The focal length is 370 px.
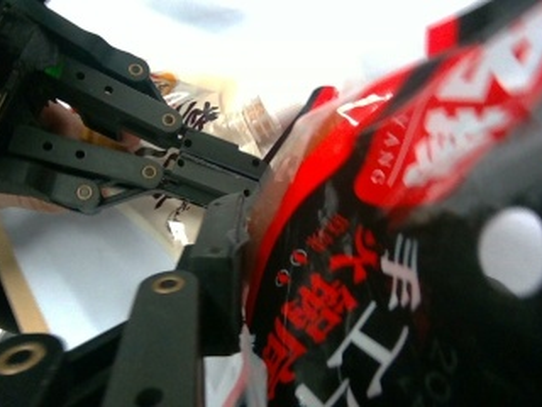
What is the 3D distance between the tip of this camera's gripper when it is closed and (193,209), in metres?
0.071

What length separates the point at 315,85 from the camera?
0.602 ft

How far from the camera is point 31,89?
0.424 feet

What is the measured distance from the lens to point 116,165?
0.432 ft

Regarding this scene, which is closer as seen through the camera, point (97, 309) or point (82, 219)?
point (97, 309)

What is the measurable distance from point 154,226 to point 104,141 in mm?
47

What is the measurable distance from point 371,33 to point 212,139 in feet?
0.332

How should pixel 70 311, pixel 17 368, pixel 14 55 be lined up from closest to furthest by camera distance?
1. pixel 17 368
2. pixel 14 55
3. pixel 70 311

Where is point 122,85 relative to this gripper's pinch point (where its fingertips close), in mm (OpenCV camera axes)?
(-64, -51, 27)

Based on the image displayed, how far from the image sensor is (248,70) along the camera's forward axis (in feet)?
0.684

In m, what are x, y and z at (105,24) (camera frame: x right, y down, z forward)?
(-0.137, -0.148, 0.302)

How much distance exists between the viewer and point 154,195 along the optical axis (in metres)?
0.181

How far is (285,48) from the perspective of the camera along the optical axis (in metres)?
0.203

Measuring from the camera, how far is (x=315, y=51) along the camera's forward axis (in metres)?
0.192

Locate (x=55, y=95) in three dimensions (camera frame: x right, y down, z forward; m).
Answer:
(-0.083, -0.041, 0.139)

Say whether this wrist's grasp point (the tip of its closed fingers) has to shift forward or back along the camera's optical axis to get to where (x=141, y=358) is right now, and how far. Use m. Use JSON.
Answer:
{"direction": "back", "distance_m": 0.060}

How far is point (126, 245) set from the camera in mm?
194

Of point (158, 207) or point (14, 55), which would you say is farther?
point (158, 207)

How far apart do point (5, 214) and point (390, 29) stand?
0.889 ft

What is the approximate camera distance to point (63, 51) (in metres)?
0.136

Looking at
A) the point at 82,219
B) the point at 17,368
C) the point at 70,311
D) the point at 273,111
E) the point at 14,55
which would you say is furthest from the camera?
the point at 82,219

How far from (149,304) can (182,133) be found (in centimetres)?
9.6

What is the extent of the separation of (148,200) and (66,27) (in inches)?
3.18

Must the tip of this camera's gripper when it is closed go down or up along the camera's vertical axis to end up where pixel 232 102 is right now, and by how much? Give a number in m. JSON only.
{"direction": "up", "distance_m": 0.057}

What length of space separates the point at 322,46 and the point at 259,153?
0.070 m

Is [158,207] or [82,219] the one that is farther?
[82,219]

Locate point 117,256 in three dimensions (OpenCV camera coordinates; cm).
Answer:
(-8.1, 2.8, 19.4)
